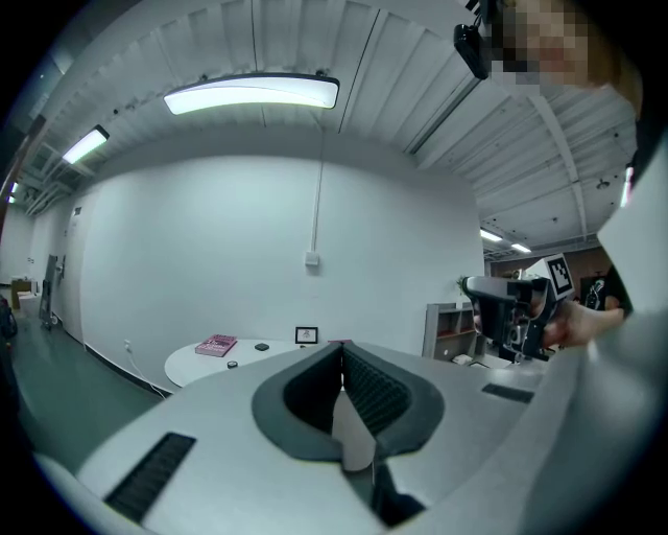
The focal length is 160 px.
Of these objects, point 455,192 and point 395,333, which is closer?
point 395,333

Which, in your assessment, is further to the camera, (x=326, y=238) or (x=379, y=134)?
(x=379, y=134)

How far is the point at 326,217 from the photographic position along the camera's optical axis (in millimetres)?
1156

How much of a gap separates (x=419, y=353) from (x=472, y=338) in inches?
25.80

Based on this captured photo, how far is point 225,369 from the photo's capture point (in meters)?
0.549

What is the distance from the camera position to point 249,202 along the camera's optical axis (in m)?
1.051

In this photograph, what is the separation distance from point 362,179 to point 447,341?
1659mm

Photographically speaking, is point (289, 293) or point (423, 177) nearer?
point (289, 293)

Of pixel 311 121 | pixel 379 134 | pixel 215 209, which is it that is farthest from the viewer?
pixel 379 134

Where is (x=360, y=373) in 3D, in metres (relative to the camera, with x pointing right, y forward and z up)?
(0.014, 0.083, -0.063)

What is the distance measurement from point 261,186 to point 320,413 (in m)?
1.357

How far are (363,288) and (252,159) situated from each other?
55.39 inches

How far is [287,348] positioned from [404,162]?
1.948 m

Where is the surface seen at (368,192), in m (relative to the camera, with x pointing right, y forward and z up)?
(0.278, 1.254, 0.632)

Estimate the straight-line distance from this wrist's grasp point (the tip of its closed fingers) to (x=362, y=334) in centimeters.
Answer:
113.0

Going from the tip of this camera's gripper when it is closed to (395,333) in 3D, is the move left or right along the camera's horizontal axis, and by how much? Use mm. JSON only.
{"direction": "right", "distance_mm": 468}

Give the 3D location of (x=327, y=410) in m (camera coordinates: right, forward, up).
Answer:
(-0.006, 0.082, -0.094)

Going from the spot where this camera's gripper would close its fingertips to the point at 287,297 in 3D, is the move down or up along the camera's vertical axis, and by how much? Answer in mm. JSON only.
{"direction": "down", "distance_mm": 156}

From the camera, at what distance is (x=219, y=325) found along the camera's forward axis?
928 millimetres

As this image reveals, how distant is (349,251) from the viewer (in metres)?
1.167

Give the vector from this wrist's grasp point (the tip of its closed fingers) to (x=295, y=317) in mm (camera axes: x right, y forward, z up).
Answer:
(-288, 935, -295)

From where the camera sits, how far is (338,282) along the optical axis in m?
1.128

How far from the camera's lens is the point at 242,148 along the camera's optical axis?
41.97 inches

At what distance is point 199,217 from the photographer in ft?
3.151

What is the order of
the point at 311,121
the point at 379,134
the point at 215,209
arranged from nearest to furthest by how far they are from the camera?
the point at 215,209, the point at 311,121, the point at 379,134

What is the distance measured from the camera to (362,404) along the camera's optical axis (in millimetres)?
78

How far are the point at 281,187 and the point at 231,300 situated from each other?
91.3 centimetres
